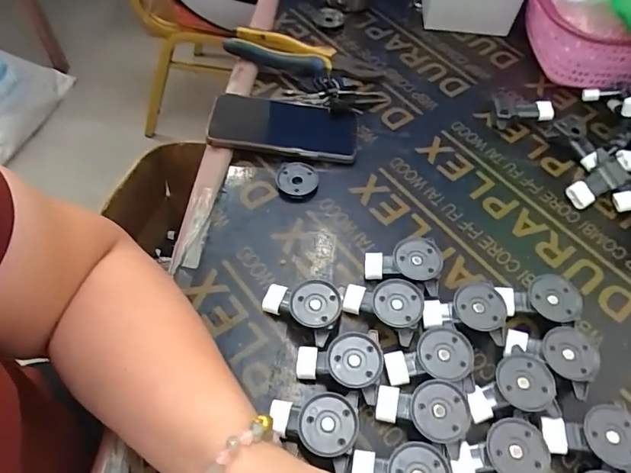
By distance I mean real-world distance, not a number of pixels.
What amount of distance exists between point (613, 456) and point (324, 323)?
0.229 metres

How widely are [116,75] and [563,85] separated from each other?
4.202 feet

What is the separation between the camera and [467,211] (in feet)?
1.578

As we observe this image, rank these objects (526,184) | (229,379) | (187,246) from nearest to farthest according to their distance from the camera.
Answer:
1. (229,379)
2. (187,246)
3. (526,184)

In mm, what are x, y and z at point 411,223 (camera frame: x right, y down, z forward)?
(97, -13, 468)

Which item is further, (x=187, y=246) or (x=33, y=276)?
(x=187, y=246)

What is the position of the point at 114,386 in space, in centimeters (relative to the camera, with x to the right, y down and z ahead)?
(-13.3, 10.0, 31.0)

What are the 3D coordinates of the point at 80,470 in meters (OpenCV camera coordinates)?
(-0.241, 0.239, 0.478)

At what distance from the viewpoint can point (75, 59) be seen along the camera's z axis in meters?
1.472

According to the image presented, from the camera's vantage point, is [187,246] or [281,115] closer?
[187,246]

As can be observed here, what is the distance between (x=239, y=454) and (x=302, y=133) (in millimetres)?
386

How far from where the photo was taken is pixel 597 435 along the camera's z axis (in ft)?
1.121

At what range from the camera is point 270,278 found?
0.429 metres

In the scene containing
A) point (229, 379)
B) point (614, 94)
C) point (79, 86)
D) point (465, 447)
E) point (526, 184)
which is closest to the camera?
point (229, 379)

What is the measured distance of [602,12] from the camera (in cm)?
55.1

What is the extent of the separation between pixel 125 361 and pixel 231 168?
0.808 ft

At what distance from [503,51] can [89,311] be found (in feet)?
1.902

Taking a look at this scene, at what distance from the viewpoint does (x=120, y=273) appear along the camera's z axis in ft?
1.157

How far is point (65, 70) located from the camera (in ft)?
4.912

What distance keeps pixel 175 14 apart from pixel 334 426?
1.088m

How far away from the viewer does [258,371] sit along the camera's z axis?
38.5 centimetres

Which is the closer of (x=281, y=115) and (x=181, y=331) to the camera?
(x=181, y=331)

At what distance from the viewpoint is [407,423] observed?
1.181 feet
